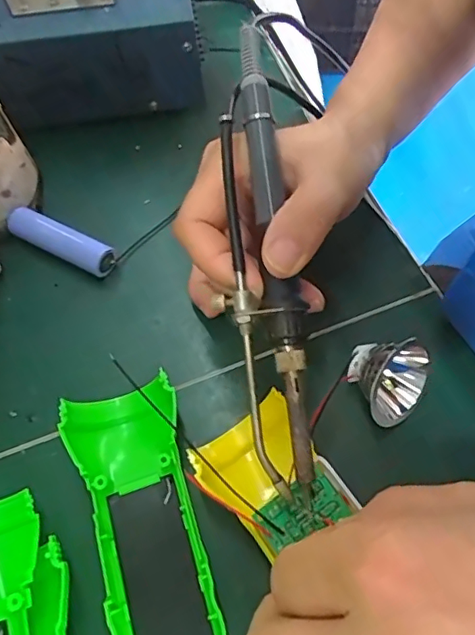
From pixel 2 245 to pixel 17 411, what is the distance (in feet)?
0.339

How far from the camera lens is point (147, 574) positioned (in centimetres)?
35.7

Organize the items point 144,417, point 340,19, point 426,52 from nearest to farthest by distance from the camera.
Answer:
point 144,417 → point 426,52 → point 340,19

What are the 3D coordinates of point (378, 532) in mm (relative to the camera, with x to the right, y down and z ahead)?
(40, 60, 153)

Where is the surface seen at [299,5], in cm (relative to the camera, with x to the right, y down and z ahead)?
(14.4, -72.3, 119.9)

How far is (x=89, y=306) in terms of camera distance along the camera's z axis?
1.010 ft

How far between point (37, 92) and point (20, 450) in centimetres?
22.0

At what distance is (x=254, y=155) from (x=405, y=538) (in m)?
0.164

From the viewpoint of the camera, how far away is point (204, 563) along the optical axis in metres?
0.226

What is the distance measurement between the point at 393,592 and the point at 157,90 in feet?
1.040

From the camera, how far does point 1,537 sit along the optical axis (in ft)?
0.784

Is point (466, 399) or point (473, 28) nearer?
point (466, 399)

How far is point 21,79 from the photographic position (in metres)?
0.331

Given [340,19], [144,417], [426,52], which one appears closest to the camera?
[144,417]

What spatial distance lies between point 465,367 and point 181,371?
149 mm

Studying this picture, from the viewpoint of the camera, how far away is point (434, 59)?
11.79 inches

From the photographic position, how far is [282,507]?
0.227 meters

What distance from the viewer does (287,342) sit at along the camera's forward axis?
22.2 cm

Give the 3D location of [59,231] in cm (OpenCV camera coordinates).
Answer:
(-10.4, -5.1, 31.8)

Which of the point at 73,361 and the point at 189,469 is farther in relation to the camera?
the point at 73,361

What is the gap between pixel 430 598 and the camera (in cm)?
13.9

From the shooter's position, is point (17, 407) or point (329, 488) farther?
point (17, 407)
